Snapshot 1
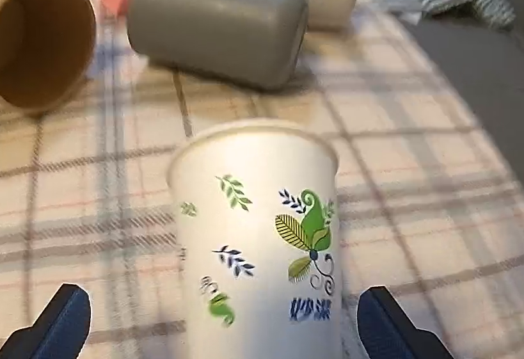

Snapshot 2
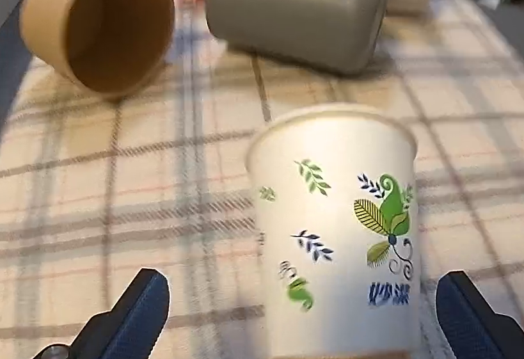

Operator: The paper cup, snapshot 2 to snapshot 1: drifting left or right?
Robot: left
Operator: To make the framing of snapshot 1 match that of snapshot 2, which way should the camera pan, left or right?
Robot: left
